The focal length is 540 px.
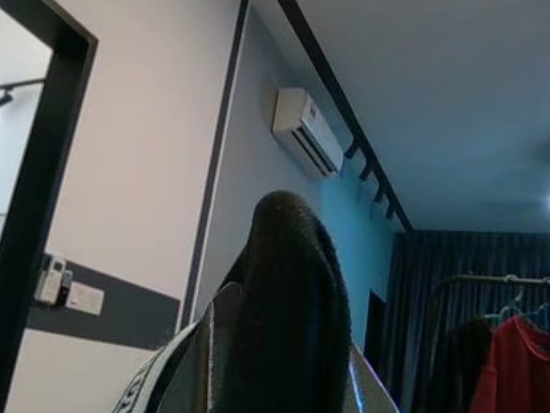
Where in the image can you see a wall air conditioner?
(306, 133)

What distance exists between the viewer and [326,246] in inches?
3.06

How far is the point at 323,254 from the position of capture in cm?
7.6

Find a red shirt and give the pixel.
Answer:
(518, 403)

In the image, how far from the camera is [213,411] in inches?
2.73

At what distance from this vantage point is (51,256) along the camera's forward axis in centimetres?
133.2
